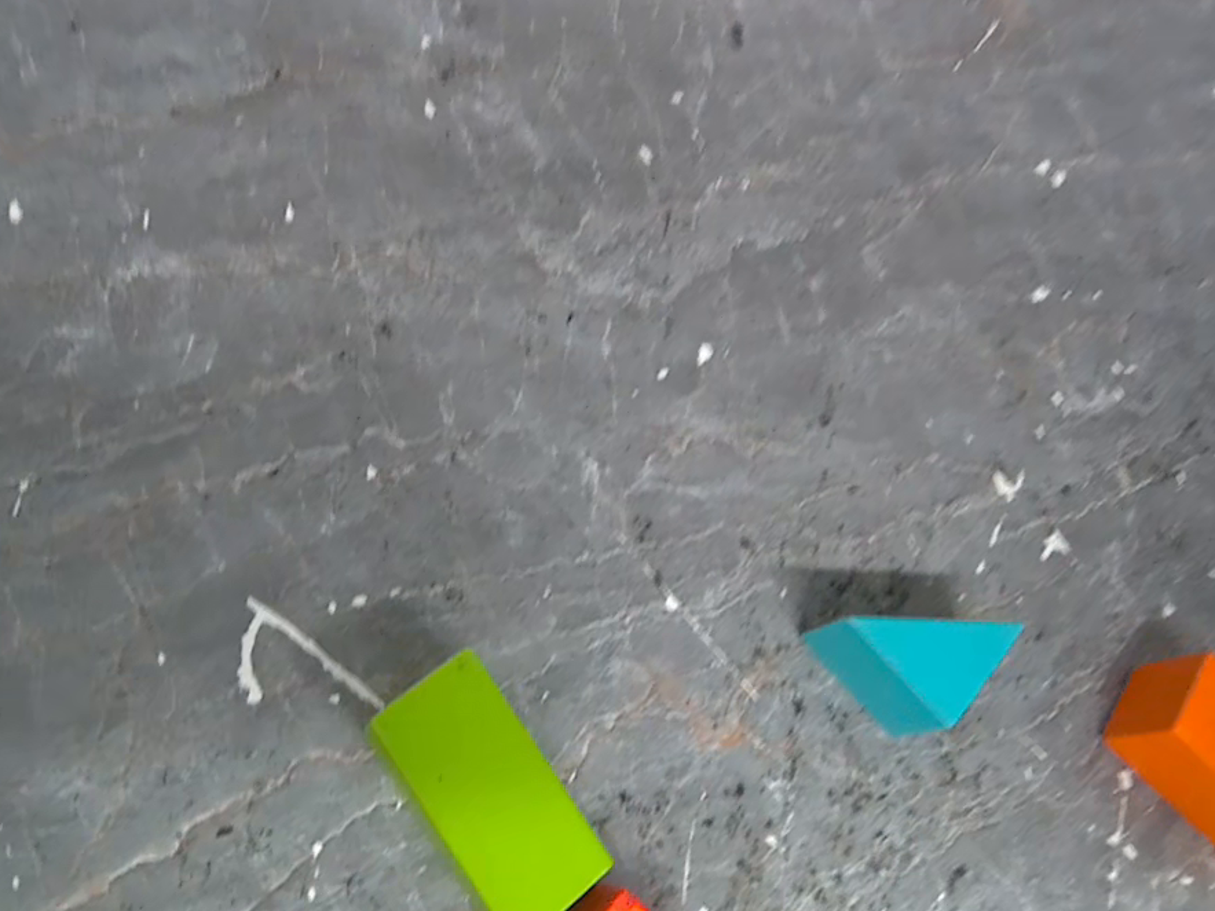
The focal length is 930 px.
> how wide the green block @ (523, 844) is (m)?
roughly 0.029 metres
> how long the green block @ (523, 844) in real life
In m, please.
0.059 metres or so.
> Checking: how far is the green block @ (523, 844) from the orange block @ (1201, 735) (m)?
roughly 0.203 metres
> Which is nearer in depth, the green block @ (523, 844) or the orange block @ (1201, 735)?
The green block, it seems.
